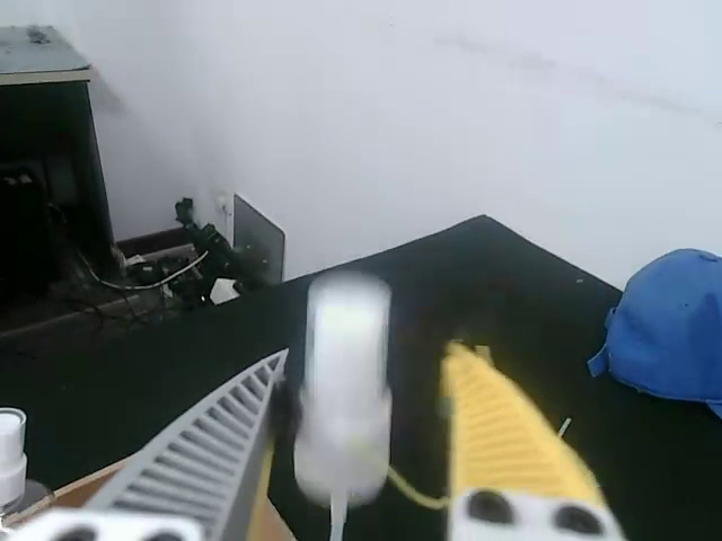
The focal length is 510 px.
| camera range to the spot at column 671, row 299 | 49.3 cm |
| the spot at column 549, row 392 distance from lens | 51.6 cm |
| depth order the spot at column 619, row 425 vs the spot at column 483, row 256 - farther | the spot at column 483, row 256 |
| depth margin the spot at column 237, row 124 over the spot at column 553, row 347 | 73.4 cm |
